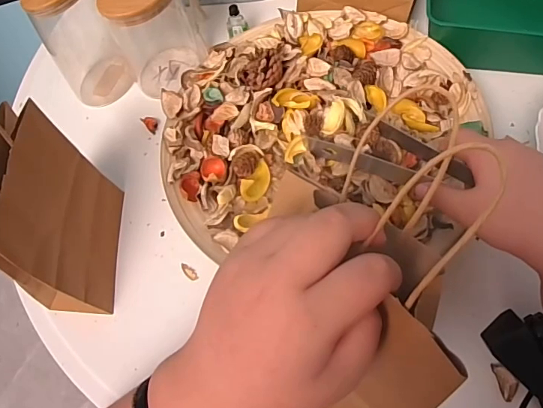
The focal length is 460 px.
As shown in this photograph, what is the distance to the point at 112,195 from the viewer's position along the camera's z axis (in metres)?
0.431

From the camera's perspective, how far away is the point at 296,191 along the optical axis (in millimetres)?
273

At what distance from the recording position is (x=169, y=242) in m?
0.415

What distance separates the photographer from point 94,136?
492 mm

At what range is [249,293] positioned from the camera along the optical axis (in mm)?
199

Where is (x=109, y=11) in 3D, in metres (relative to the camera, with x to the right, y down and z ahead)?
(-0.165, -0.169, 0.395)

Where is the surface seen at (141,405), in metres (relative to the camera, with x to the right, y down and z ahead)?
(-0.083, 0.119, 0.247)

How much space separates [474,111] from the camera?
1.224 feet

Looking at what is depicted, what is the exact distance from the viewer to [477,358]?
12.68 inches

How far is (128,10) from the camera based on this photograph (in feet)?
1.288

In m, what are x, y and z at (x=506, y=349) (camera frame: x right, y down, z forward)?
(0.146, 0.103, 0.267)

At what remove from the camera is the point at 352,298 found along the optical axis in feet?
0.612
